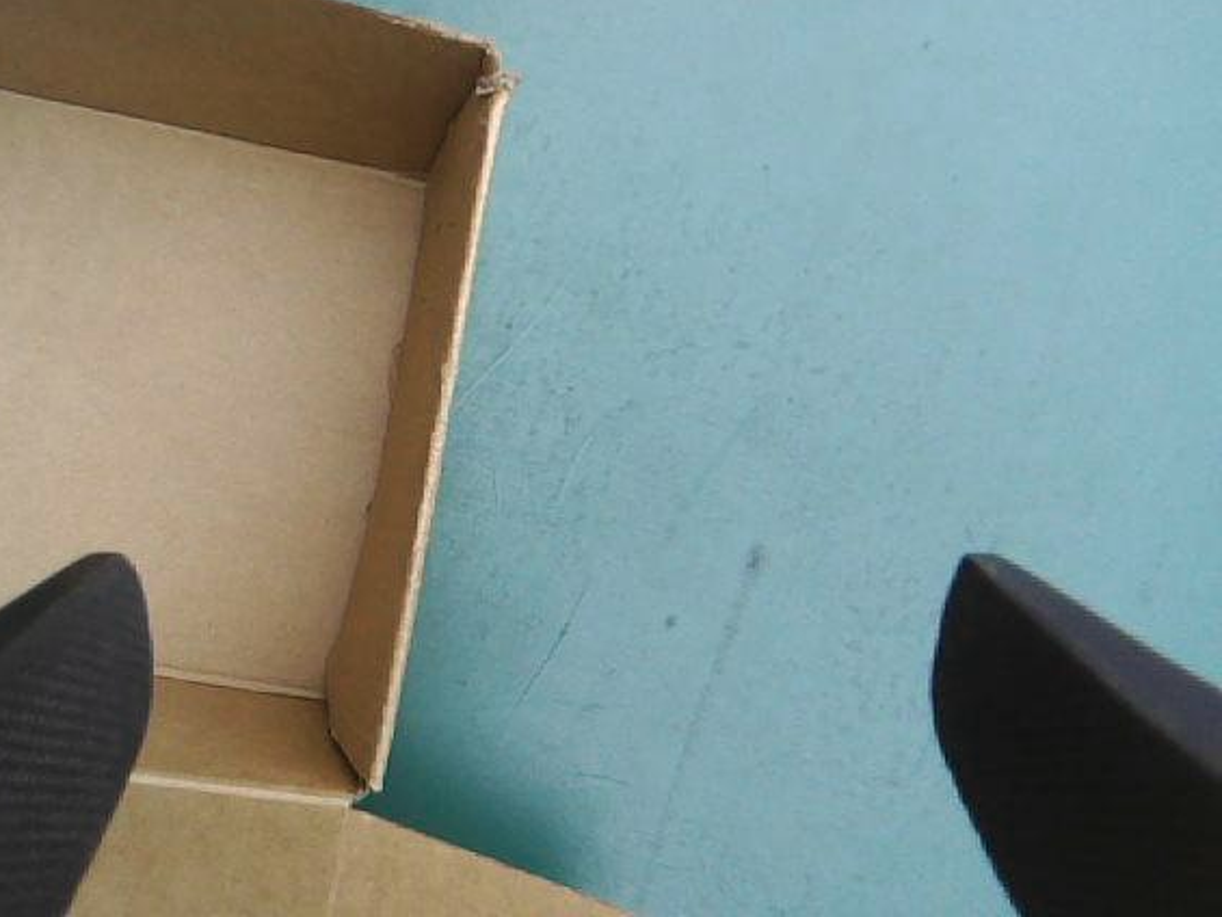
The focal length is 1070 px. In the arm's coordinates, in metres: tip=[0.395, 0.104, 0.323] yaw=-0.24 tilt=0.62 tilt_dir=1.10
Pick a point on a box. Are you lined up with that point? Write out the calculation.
Box: at (163, 202)
Where the gripper would land if it went straight down: (402, 615)
Offset right in the image ≈ -0.088 m
Offset up in the image ≈ 0.133 m
Image right, in the arm's axes = (cos(yaw), sin(yaw)) = (cos(-0.24), sin(-0.24)) = (0.971, -0.238)
Image up, in the arm's axes = (-sin(yaw), cos(yaw)) = (0.238, 0.971)
Move = offset right * image right + offset up * image up = -0.088 * (0.971, -0.238) + 0.133 * (0.238, 0.971) = (-0.054, 0.150) m
New position = tip + move = (0.395, 0.104) + (-0.054, 0.150) = (0.341, 0.254) m
Distance to move = sqrt((-0.054)^2 + 0.150^2) = 0.159 m
Lined up (within 0.02 m)? 0.159 >= 0.02, so no
